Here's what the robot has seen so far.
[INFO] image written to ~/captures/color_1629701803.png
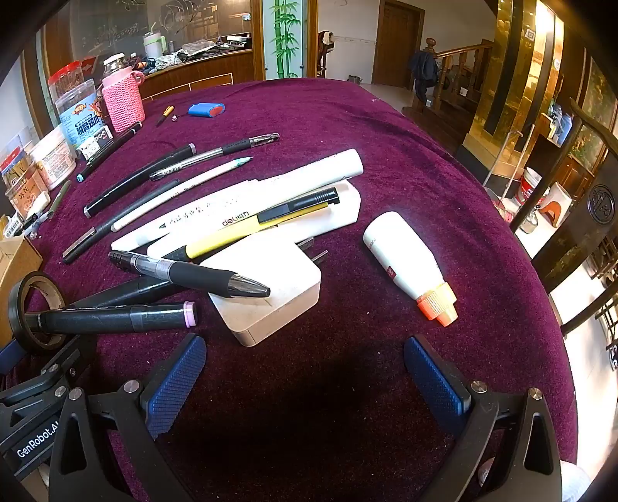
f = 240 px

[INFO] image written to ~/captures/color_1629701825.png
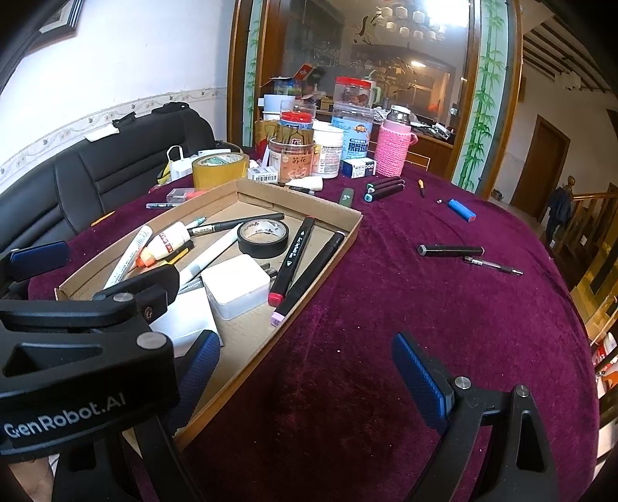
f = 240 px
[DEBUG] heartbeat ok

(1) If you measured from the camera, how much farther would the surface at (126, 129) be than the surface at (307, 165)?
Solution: 15.6 inches.
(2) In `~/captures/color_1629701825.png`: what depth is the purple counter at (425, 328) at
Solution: 8.1 inches.
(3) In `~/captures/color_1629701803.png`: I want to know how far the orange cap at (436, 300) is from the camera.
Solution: 4.3 inches.
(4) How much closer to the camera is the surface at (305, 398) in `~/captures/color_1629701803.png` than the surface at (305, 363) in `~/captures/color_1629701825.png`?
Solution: 2.9 inches.
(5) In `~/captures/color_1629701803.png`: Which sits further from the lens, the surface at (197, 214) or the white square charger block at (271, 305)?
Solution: The surface at (197, 214).
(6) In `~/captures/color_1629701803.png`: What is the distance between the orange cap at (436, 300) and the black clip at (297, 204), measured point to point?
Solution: 3.4 inches.
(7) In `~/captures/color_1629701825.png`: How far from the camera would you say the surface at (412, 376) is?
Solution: 3.2 inches.
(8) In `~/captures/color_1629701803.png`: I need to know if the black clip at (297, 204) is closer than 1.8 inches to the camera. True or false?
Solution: False.
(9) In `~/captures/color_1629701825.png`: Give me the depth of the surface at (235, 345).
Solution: 6.8 inches.
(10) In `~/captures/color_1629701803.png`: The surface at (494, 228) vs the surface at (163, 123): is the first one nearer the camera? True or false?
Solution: True.
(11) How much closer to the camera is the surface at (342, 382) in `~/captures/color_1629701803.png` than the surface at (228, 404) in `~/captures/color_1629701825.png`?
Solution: 1.5 inches.
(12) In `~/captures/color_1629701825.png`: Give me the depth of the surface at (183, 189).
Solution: 14.3 inches.
